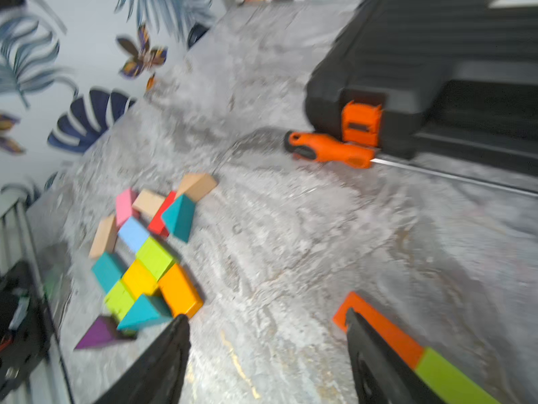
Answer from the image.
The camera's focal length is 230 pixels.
Q: Does the end effector need a leftward or rightward shift to align with the orange block located at x=404, y=345?
[A] right [B] left
A: [A]
Q: In the tool frame, what's the up-or-down component of the offset to the screwdriver from the tool axis, in centimeters?
A: 2 centimetres up.
Q: Looking at this frame, should the TCP go left to align with the screwdriver?
[A] Yes [B] No
A: [B]
Q: How far forward of the tool tip is the orange-yellow block located at x=181, y=297, along the tool axis?
[A] 25 centimetres [B] 11 centimetres
A: [B]
Q: Which way is the green block located at x=156, y=259, left or right of the gripper jaws?
[A] left [B] right
A: [A]
